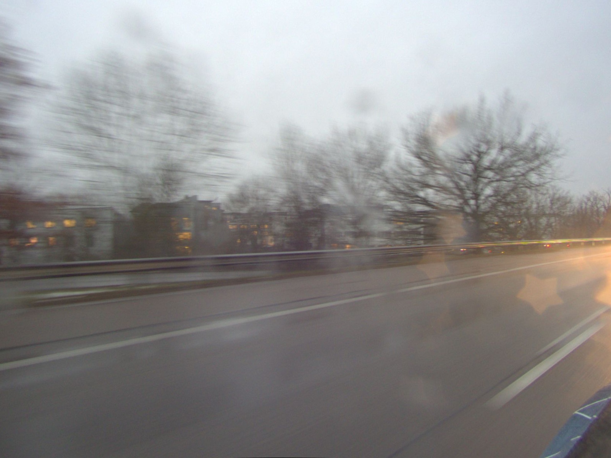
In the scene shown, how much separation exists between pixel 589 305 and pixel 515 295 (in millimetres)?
1253

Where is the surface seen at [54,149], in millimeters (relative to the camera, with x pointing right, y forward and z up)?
(-8502, 12334, 2581)

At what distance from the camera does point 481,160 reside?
97.7 ft

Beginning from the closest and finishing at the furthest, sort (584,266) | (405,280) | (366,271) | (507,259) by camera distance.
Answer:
1. (405,280)
2. (366,271)
3. (584,266)
4. (507,259)

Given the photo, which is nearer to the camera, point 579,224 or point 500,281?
point 500,281

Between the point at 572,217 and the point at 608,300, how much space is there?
49725 millimetres

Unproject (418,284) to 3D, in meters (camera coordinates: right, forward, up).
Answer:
(2.99, 10.35, -1.42)

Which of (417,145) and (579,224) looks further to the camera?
(579,224)

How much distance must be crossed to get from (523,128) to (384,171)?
10941 millimetres

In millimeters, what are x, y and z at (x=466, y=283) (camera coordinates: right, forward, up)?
(4369, 10630, -1427)

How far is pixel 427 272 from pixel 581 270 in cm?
594

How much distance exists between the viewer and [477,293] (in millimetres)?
8758

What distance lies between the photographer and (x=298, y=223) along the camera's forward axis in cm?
2135

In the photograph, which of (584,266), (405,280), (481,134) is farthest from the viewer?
(481,134)

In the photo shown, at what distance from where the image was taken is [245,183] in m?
36.8

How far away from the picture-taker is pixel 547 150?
27.4 meters

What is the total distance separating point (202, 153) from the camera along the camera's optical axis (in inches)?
639

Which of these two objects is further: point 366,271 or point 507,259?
point 507,259

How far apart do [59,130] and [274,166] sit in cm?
1110

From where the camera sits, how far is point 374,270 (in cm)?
1346

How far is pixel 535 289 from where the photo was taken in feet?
31.5

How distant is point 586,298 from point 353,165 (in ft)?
71.4

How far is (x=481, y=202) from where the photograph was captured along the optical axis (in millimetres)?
29826
